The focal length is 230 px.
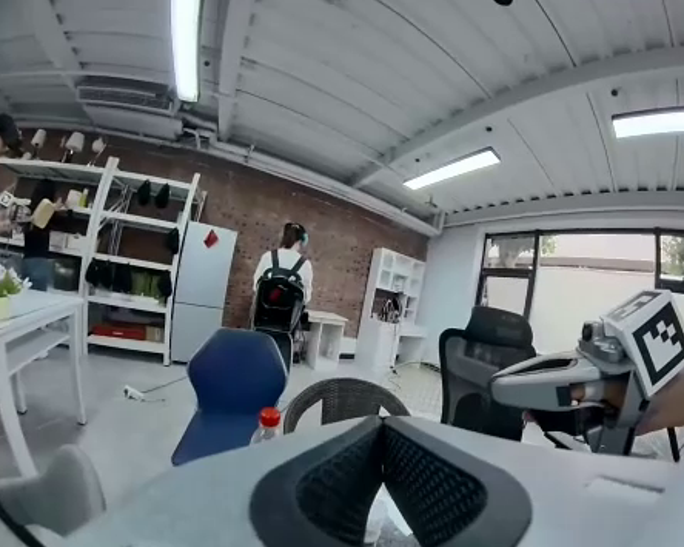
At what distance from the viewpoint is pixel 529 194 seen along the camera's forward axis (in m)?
2.602

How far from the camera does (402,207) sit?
430.4cm

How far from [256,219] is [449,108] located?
2641 mm

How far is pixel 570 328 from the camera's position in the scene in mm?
2183

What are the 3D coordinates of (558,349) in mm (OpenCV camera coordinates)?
(2949, 972, 2259)

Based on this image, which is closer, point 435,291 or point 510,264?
point 510,264

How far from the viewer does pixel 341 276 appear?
3.751 meters

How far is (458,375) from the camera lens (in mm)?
888

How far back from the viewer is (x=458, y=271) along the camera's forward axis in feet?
12.337

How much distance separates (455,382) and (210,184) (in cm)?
347.3

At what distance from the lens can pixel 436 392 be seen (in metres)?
2.755

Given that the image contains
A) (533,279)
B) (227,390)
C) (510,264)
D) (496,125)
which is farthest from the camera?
(510,264)

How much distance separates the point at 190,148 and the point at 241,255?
1.583 meters

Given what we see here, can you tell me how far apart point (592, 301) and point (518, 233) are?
5.142 feet

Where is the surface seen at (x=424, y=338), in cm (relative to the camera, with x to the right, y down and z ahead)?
(147.6, 116.2, 390.1)

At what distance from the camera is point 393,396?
964mm

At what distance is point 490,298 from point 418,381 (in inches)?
73.25

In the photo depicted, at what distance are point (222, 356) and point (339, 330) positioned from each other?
2.278 m

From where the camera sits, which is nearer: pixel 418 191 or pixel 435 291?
pixel 418 191

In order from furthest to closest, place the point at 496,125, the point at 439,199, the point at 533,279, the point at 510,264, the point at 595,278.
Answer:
the point at 439,199 → the point at 510,264 → the point at 533,279 → the point at 595,278 → the point at 496,125

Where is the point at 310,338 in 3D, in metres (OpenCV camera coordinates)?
(-0.466, 0.916, 3.260)

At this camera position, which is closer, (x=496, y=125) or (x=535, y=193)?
(x=496, y=125)

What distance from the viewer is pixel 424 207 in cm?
412.2
